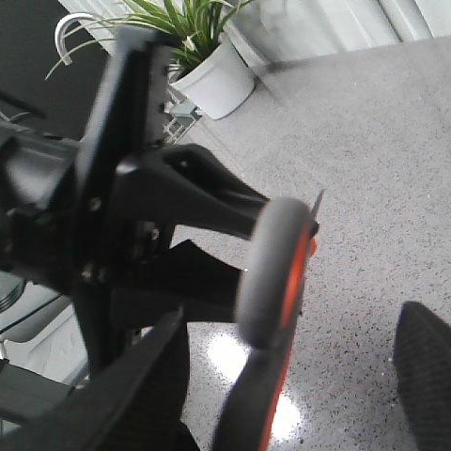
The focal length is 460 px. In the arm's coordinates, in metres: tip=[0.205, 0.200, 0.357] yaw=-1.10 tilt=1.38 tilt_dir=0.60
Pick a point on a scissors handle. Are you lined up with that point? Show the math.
Scissors handle: pixel (275, 272)
Going straight down, the gripper lands at: (295, 340)
Gap right in the image ≈ 0.005 m, ignoring height (the point only appears left of the landing spot because of the viewpoint)
Gap up in the image ≈ 0.008 m
Image right, in the arm's axes = (cos(yaw), sin(yaw)) = (cos(-1.10), sin(-1.10)) = (0.454, -0.891)
Image up, in the arm's axes = (-sin(yaw), cos(yaw)) = (0.891, 0.454)
Move = gap right * image right + gap up * image up = 0.005 * (0.454, -0.891) + 0.008 * (0.891, 0.454) = (0.009, -0.001) m
Target = tip + move = (0.205, 0.200) + (0.009, -0.001) = (0.214, 0.199) m
Length of the move = sqrt(0.009^2 + (-0.001)^2) = 0.009 m
Lined up (within 0.02 m)? 0.009 < 0.02, so yes
